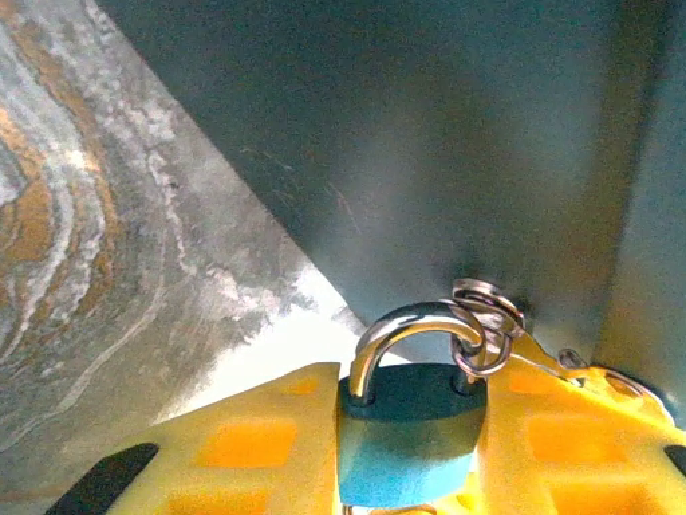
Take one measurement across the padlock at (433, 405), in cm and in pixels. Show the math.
Actual size ~ 2.1 cm
Endpoints: (339, 405), (485, 405)
Size in the image = 485 - 339 = 146 px
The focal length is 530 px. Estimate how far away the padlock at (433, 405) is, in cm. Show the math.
Depth = focal length * actual size / size in the image = 530 * 2.1 / 146 = 7.6 cm
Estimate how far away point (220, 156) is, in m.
0.083
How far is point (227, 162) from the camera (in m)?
0.084
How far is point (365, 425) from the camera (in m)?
0.078
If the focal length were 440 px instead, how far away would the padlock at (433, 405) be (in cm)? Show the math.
Depth = focal length * actual size / size in the image = 440 * 2.1 / 146 = 6.3 cm
